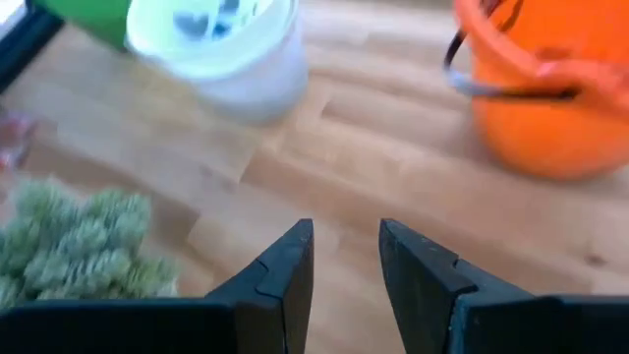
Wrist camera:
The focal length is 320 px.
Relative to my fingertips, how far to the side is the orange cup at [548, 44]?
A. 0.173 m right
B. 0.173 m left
A.
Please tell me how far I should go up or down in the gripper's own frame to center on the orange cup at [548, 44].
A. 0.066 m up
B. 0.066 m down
A.
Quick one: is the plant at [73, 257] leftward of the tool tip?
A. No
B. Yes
B.
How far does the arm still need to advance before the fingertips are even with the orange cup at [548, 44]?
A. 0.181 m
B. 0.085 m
A.
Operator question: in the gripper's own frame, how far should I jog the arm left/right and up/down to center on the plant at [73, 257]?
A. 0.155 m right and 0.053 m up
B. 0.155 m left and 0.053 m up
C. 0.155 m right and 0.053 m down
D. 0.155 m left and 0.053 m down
D.
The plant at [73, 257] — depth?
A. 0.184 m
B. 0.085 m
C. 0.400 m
A.
